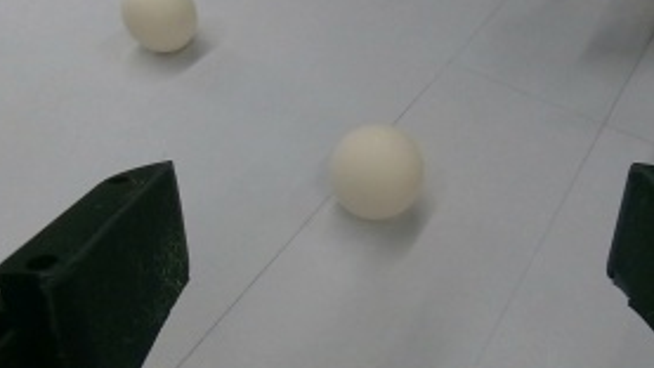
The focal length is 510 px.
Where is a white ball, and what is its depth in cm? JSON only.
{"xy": [378, 168], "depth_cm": 20.3}
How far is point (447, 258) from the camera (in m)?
0.22
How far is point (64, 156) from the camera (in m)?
0.25
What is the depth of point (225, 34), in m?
0.31
